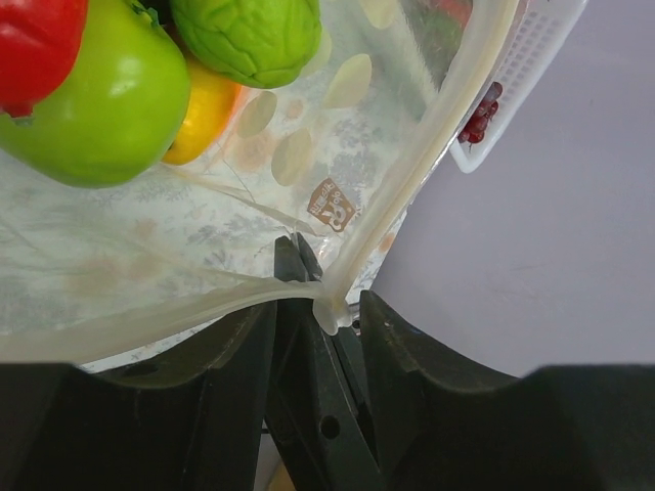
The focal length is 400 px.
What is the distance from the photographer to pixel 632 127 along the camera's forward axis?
0.524 metres

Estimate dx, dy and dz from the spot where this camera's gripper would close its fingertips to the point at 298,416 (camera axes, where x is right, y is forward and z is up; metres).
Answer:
(-0.009, 0.037, -0.060)

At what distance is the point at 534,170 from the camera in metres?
0.594

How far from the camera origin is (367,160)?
1.638 ft

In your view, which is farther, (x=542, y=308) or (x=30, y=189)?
(x=542, y=308)

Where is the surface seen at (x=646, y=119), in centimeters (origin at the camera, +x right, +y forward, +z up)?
(42.5, 51.5, 16.9)

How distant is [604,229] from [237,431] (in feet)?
2.041

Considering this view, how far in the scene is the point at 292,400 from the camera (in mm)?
190

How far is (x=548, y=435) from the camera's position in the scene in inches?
1.33

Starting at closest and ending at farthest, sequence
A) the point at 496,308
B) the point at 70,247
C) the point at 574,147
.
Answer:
the point at 70,247, the point at 574,147, the point at 496,308

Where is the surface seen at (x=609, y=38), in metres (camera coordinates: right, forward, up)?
(0.390, 0.533, 0.283)

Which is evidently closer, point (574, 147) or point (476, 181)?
point (574, 147)

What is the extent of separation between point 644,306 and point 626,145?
215 millimetres

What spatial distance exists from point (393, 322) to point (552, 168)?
0.590 meters

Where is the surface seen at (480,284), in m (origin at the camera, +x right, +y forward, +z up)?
(0.263, 0.653, -0.058)

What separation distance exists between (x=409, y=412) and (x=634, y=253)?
2.023 ft

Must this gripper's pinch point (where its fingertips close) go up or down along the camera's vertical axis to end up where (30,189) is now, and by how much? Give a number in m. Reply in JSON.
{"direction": "up", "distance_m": 0.056}

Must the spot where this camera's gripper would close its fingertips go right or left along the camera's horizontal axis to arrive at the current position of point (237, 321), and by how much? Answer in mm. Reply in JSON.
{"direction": "left", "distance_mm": 20}

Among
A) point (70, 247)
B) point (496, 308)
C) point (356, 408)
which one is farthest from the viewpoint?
point (496, 308)

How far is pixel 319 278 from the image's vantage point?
16.4 centimetres

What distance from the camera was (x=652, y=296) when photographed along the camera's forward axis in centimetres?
52.1

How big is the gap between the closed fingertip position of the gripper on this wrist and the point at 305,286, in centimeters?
1.2

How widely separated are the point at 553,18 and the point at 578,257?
31.5 centimetres

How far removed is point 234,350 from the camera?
0.086m

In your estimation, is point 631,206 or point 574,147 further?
point 574,147

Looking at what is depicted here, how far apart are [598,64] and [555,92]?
57mm

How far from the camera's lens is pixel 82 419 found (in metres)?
0.035
